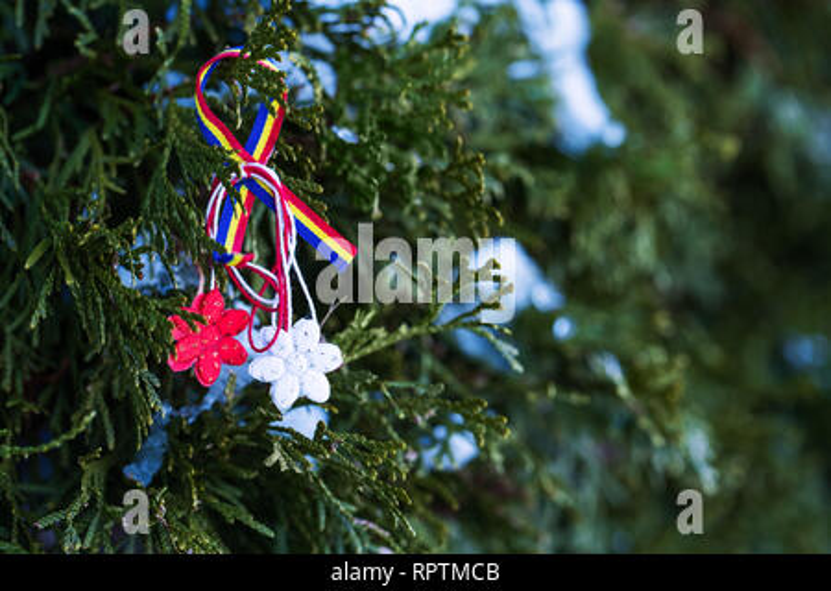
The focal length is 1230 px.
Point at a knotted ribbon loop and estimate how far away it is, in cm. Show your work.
Location: (270, 196)
Edges: (215, 56), (289, 322)
Size in pixels = sqrt((289 - 215)**2 + (322 - 56)**2) = 276 px
Actual size ~ 6.6 cm
Distance = focal length * actual size / size in pixels = 1230 * 6.6 / 276 = 29.4 cm
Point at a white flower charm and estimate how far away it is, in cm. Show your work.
Location: (296, 364)
Edges: (248, 372), (342, 355)
Size in pixels = sqrt((342 - 248)**2 + (372 - 355)**2) = 96 px
Actual size ~ 2.2 cm
Distance = focal length * actual size / size in pixels = 1230 * 2.2 / 96 = 28.2 cm
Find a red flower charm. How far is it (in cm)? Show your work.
Location: (209, 338)
Edges: (196, 377), (224, 300)
Size in pixels = sqrt((224 - 196)**2 + (377 - 300)**2) = 82 px
Actual size ~ 1.9 cm
Distance = focal length * actual size / size in pixels = 1230 * 1.9 / 82 = 28.5 cm
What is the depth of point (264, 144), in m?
0.30
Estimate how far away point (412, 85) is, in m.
0.33
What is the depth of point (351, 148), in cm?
32.5
